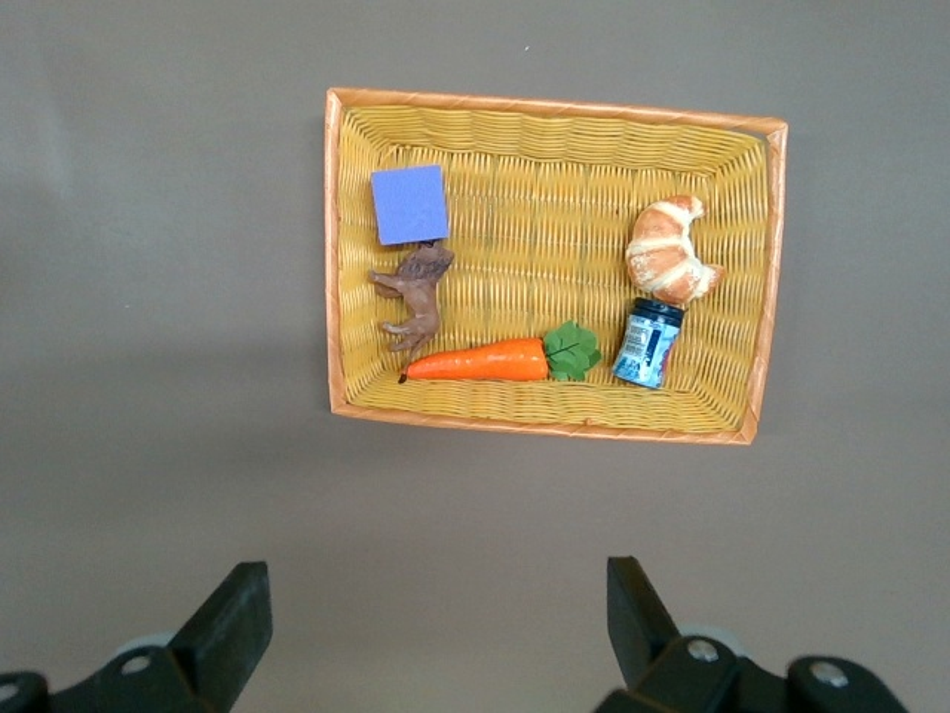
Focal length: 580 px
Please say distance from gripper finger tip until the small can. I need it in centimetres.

41.3 cm.

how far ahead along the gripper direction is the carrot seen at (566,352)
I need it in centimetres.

38.0 cm.

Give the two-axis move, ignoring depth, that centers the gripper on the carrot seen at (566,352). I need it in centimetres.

Right by 9.7 cm, up by 2.2 cm.

